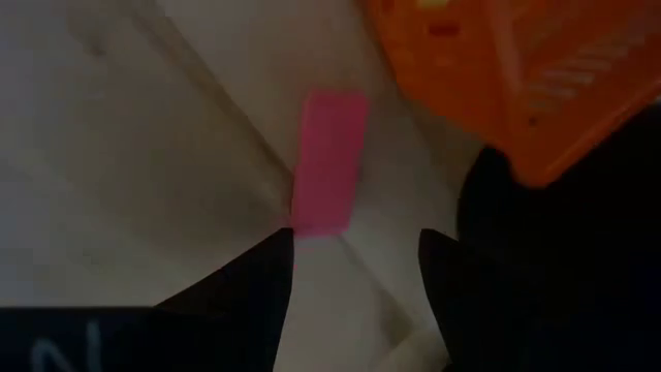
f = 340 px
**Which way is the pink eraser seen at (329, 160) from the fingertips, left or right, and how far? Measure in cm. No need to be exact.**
left: 1

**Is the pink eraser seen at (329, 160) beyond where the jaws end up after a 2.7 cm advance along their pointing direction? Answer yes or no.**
No

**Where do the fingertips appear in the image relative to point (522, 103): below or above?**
Below

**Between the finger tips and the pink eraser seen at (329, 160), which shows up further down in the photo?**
The finger tips

